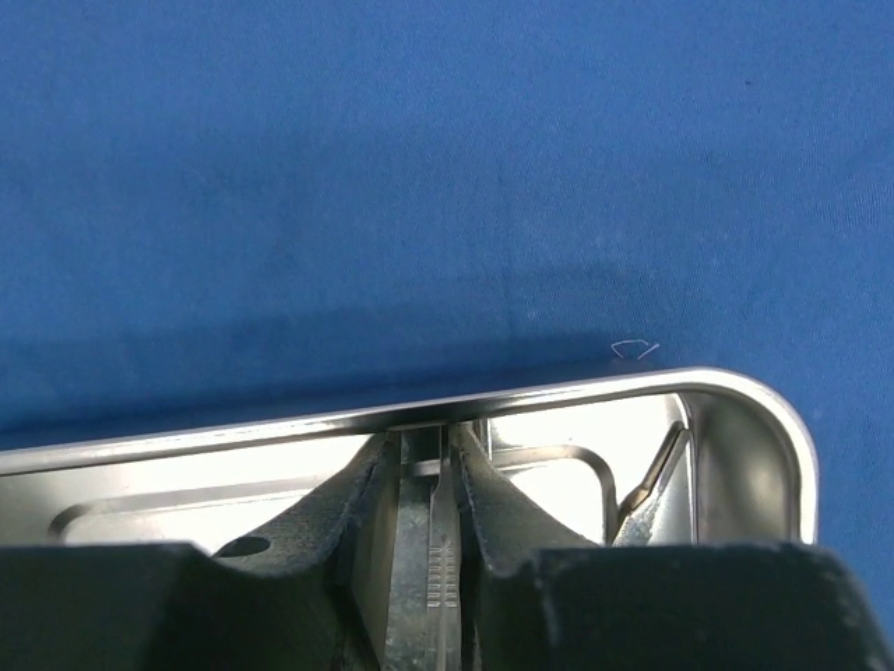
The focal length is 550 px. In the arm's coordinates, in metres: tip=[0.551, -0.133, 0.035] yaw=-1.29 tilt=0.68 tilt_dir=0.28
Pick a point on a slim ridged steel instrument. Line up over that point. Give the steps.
Slim ridged steel instrument: pixel (443, 561)
Going straight down, the gripper lands at: (426, 426)
Offset right in the picture: about 0.005 m
Offset up in the picture: about -0.044 m
Picture right, in the arm's axes = (cos(yaw), sin(yaw)) = (cos(-1.29), sin(-1.29)) = (0.277, -0.961)
Picture up, in the arm's axes = (-sin(yaw), cos(yaw)) = (0.961, 0.277)
Move = offset right * picture right + offset up * picture up = 0.005 * (0.277, -0.961) + (-0.044) * (0.961, 0.277) = (-0.041, -0.017) m
Goal = tip + move = (0.551, -0.133) + (-0.041, -0.017) = (0.510, -0.150) m
Distance to move = sqrt((-0.041)^2 + (-0.017)^2) = 0.044 m
Lined up already (within 0.02 m)? 0.044 >= 0.02, so no
